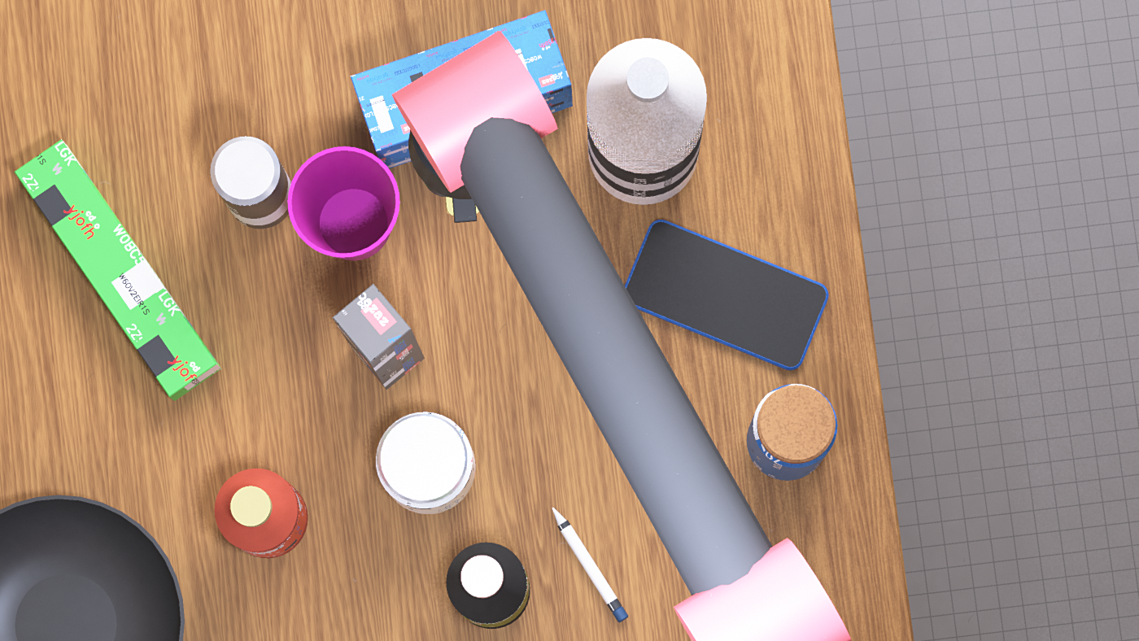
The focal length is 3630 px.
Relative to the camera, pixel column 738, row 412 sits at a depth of 9.4 ft.
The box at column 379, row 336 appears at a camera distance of 8.8 ft.
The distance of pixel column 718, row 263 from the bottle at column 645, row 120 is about 0.9 ft.
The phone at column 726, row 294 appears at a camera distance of 9.4 ft.
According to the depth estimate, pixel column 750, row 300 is 9.4 ft from the camera.
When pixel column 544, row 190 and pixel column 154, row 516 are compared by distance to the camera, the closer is pixel column 544, row 190.
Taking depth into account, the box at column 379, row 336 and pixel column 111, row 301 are 0.9 ft apart.
